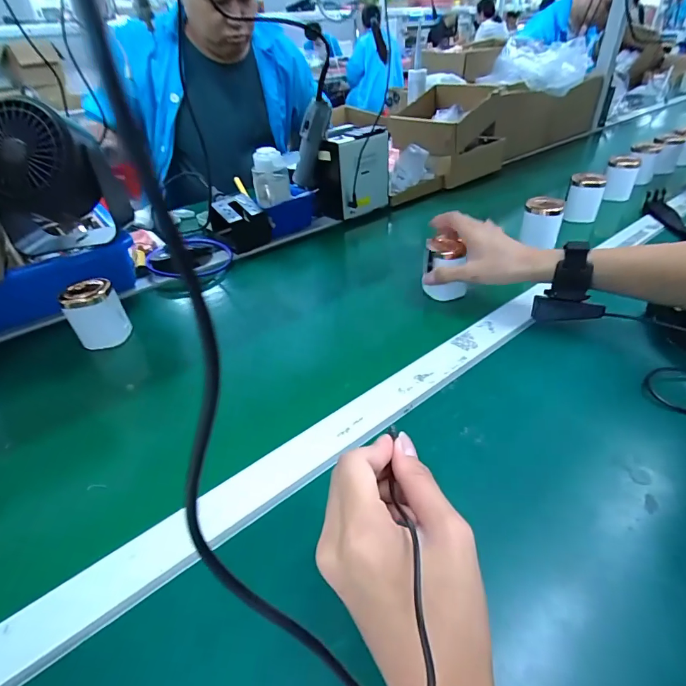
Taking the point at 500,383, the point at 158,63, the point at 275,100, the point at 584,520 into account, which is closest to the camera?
the point at 584,520

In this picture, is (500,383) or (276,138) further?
(276,138)

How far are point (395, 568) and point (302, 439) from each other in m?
0.20

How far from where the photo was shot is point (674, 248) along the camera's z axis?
1.232ft

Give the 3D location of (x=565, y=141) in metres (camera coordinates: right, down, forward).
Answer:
(0.667, -0.605, 1.177)

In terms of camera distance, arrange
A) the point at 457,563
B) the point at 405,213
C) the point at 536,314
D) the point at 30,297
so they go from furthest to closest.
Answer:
the point at 405,213 → the point at 30,297 → the point at 536,314 → the point at 457,563

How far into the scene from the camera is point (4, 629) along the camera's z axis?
25.5cm

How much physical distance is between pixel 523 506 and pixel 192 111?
114.9 cm

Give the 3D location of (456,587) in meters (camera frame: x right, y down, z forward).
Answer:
(0.049, 0.105, 0.168)

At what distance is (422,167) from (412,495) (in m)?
0.79

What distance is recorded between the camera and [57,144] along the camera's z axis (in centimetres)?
48.6

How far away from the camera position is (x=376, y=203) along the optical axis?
78.4cm

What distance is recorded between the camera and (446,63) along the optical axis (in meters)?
1.04

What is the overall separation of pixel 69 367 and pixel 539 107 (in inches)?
45.30

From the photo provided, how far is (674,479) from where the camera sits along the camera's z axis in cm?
30.6

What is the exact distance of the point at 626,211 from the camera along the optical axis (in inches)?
30.61

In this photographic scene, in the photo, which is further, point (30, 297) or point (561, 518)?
point (30, 297)

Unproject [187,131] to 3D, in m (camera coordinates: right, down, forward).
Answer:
(-0.411, -0.558, 1.034)

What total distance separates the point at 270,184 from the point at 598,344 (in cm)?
56.4

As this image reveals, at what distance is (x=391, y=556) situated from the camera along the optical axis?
0.551 feet

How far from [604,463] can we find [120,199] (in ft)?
2.21

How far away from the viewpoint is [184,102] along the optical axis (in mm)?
1014

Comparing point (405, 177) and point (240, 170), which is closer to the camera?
point (405, 177)
